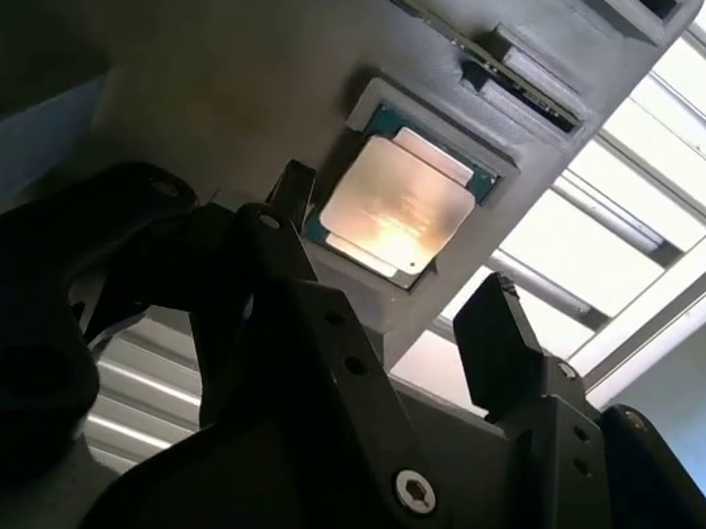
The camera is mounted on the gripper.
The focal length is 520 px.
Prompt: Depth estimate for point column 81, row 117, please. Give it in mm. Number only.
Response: 163

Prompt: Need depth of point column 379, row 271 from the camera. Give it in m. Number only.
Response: 0.188

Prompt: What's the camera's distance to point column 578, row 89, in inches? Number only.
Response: 6.3

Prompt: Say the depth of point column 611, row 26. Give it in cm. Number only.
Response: 14.8

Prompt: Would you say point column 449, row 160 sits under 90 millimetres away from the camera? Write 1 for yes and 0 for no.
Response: 0

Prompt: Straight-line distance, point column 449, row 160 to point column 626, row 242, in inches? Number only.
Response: 3.5

